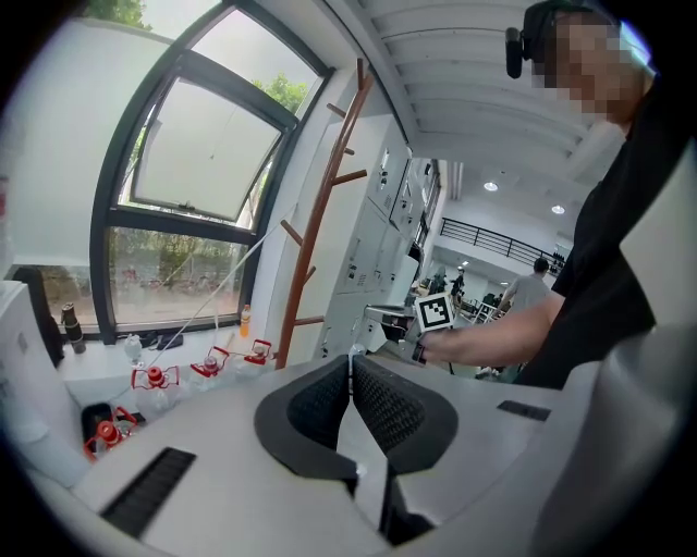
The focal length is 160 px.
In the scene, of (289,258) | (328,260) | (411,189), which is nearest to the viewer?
(328,260)

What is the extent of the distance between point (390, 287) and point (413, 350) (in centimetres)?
118.6

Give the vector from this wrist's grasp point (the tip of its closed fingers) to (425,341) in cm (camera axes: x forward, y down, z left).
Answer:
(19.9, 8.2, -14.6)

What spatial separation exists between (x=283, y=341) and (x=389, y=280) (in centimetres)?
105.5

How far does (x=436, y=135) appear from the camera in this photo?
166.2cm

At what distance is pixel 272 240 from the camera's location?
3.329 feet

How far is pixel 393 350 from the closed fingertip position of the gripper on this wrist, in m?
2.02

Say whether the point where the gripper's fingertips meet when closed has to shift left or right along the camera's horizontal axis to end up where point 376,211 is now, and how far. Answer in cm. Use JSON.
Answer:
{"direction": "right", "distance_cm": 12.5}

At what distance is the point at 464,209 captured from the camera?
5.69 meters

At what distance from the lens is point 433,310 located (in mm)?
301

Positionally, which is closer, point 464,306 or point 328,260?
point 328,260

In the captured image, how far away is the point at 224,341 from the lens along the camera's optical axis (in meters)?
0.93

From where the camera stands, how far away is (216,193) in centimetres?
93.6

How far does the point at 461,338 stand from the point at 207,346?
1296mm

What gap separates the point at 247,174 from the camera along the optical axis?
1.02 m

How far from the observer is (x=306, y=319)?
46.0cm

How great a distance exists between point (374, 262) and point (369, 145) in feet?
2.11

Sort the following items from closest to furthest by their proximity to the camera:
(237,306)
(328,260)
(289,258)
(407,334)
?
1. (407,334)
2. (328,260)
3. (289,258)
4. (237,306)

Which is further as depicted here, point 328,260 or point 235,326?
point 235,326

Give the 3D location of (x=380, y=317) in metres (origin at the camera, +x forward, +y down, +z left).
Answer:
(0.362, 0.095, -0.068)

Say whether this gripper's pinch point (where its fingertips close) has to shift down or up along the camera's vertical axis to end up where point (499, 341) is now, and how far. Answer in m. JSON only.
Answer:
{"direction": "down", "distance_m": 0.075}

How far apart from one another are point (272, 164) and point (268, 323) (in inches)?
43.15

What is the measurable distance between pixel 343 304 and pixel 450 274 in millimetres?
6761

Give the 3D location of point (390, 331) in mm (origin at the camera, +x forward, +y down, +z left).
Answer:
(379, 135, -96)

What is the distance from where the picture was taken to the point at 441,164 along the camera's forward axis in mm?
4389

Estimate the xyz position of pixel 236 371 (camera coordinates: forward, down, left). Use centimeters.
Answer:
(72.7, 53.3, 62.6)

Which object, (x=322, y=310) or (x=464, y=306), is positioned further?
(x=464, y=306)
